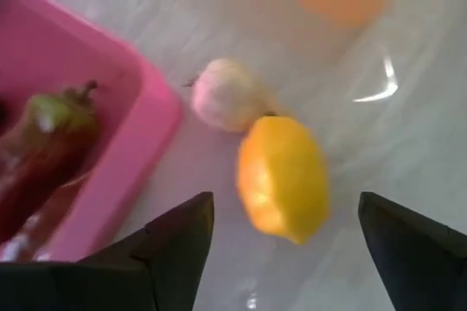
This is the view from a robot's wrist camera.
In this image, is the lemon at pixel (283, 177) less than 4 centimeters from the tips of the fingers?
yes
